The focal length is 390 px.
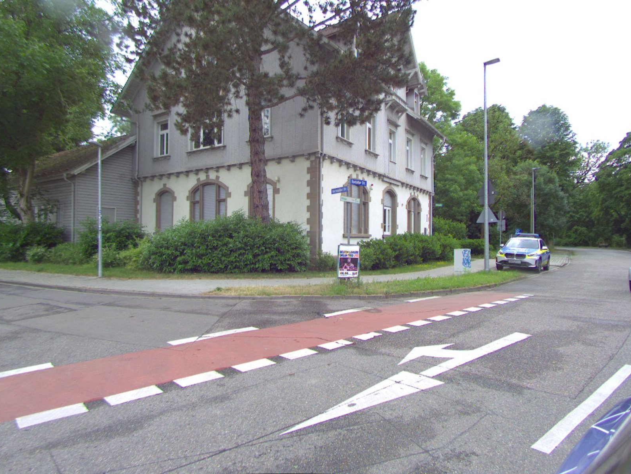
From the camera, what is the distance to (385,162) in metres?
22.2

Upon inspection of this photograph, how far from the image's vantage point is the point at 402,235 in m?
21.6

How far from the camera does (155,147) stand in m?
21.8

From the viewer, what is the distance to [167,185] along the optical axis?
2155 cm

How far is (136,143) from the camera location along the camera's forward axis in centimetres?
2263

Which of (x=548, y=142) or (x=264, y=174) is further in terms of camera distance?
(x=548, y=142)

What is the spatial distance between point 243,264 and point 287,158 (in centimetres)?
569

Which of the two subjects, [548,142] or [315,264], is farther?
[548,142]

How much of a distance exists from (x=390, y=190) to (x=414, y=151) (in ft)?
15.0

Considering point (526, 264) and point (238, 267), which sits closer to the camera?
point (238, 267)

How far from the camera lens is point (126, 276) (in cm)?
1293

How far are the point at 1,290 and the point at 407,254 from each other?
1521cm

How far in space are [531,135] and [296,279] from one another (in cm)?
5741

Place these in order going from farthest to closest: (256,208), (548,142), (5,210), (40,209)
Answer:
(548,142), (40,209), (5,210), (256,208)

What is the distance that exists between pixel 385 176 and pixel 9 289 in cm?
1774

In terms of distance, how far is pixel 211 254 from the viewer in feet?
43.8

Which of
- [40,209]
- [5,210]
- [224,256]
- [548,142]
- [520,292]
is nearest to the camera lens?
[520,292]

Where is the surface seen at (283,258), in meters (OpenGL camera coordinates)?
(-1.13, -0.71, -13.69)

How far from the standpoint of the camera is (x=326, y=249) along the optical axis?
1693 centimetres

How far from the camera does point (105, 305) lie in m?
8.63

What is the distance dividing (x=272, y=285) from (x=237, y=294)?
4.04 feet

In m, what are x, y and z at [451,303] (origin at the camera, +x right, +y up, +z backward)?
(3.07, -1.44, -9.12)

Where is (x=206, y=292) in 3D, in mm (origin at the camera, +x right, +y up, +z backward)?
(-2866, -1403, -10138)
